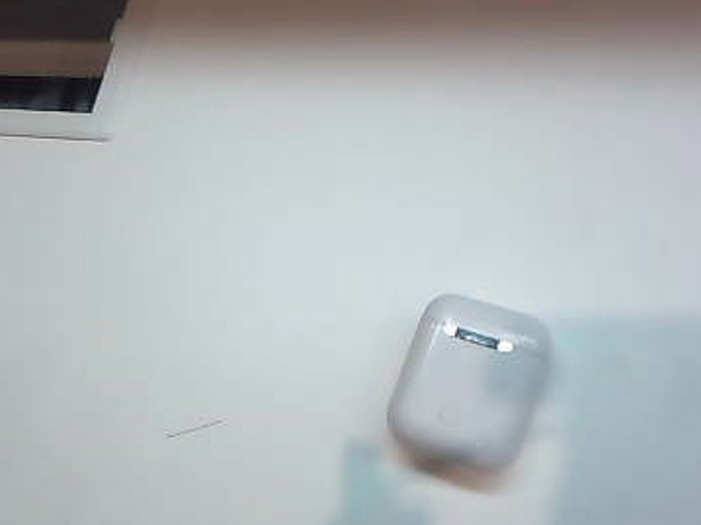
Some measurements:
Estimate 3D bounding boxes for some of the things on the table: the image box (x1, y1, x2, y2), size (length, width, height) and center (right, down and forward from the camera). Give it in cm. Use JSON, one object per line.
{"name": "white earbud case", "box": [389, 295, 549, 472], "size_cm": [5.5, 4.3, 1.7], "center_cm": [4.0, 4.2, 30.2]}

